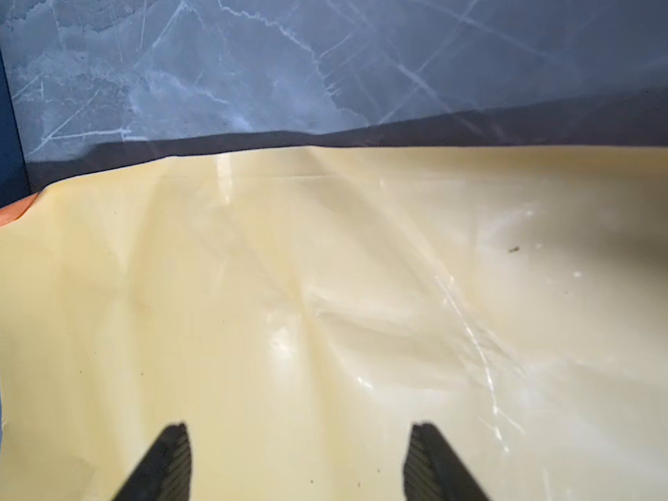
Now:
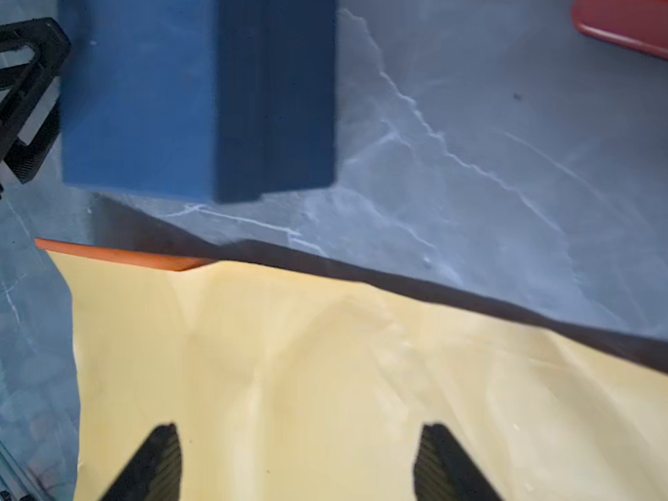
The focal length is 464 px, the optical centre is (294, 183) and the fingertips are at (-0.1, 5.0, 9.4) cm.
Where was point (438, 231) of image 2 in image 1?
[228, 86]
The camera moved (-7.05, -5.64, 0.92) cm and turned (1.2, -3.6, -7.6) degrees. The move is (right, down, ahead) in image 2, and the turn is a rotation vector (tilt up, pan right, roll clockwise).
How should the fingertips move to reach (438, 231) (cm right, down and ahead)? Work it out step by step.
Match in image 1: (228, 86)
Lens distortion: small
Without the rotation = (228, 86) rotated by (-1.2, 3.6, 7.6) degrees = (270, 91)
Shift in x = 270 - 438 = -168 px
Pixels from centre = 270 - 294 = -24 px
Depth = (focal length * move right - pixels from centre * move ahead) / shift = (464 * (-7.05) - (-24) * 0.92) / (-168) = (-3271.2 - (-22.08)) / (-168) = -3249.12 / (-168) = 19.3 cm
Right of the camera = (x - centre x) * depth / focal length = (438 - 294) * 19.3 / 464 = 6.0 cm
Down from the camera = (y - centre y) * depth / focal length = (231 - 183) * 19.3 / 464 = 2.0 cm
From the fingertips = (right, down, depth) - fingertips = (6.0, 2.0, 19.3) - (-0.1, 5.0, 9.4) = (6.1, -3.0, 9.9) cm
Between the fingers? no
